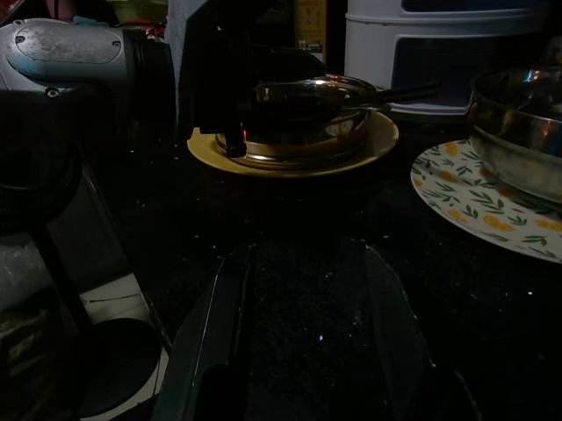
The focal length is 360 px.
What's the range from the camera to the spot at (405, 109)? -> Around 0.429 metres.
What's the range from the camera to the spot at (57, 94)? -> Around 0.173 metres.
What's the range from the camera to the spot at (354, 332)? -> Around 0.177 metres.
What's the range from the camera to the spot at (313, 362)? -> Around 0.164 metres.
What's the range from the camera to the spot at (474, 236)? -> Around 0.233 metres.
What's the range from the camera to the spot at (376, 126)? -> Around 0.383 metres.
